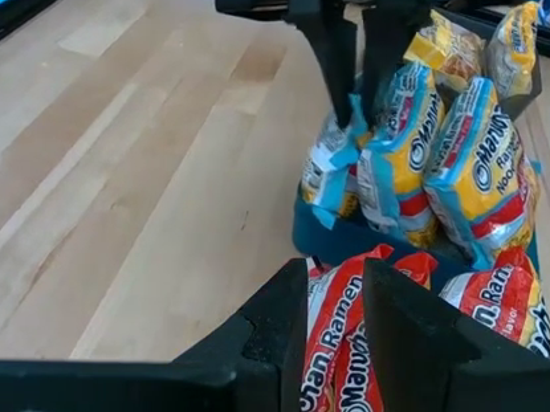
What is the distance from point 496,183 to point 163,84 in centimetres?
34.8

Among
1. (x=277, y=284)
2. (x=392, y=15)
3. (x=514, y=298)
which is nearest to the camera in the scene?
(x=277, y=284)

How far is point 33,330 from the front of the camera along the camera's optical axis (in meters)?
0.283

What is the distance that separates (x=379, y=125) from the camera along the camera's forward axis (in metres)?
0.273

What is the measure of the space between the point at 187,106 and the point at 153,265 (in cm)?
19.3

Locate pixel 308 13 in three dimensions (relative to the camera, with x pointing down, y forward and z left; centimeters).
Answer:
(-11.5, 25.3, -2.0)

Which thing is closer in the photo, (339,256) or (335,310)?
(335,310)

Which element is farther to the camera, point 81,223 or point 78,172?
point 78,172

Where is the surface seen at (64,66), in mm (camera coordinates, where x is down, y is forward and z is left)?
(-147, 456, 221)

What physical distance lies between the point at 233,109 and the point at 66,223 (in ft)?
0.675

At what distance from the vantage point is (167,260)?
332 mm

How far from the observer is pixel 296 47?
563 mm

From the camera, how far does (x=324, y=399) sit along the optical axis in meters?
0.180

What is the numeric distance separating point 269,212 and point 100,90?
0.728 feet

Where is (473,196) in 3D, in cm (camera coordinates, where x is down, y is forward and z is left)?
(-0.6, 26.4, -12.5)

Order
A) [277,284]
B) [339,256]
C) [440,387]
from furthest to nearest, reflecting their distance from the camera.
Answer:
[339,256] → [277,284] → [440,387]

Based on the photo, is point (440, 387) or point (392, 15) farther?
point (392, 15)

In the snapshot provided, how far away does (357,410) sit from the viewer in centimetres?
17.0

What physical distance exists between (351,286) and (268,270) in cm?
14.3

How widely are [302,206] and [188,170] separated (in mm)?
130

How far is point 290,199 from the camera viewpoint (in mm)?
392

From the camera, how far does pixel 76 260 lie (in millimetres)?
319

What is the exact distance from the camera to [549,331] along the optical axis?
0.592ft
